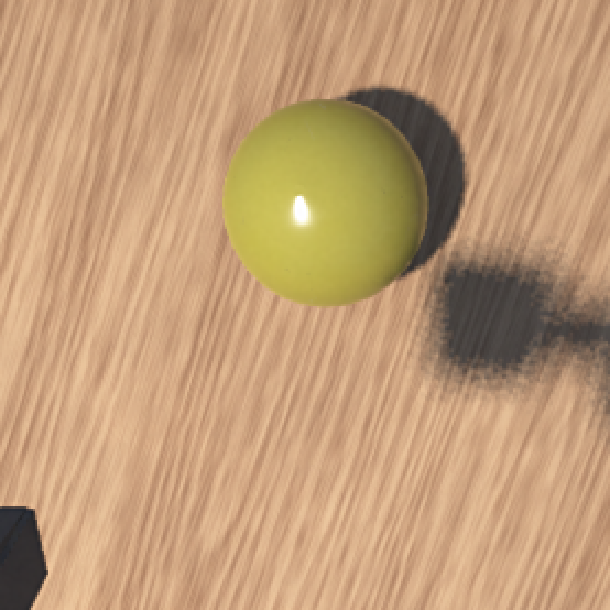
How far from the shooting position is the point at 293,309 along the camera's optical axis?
307 mm

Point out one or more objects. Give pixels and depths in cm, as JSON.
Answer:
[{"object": "ball", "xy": [324, 203], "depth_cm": 23.7}]

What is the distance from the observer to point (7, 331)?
338mm

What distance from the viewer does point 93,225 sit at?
329 millimetres

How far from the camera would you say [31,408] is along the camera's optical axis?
0.335 metres

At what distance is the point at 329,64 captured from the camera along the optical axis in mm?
305

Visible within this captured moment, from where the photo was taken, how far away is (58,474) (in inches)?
13.08

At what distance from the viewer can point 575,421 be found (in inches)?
11.03

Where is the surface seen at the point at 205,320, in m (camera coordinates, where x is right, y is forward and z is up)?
(-0.038, 0.316, -0.006)

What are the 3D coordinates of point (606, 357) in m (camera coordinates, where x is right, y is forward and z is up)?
(0.106, 0.278, -0.018)

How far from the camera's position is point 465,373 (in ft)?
0.953
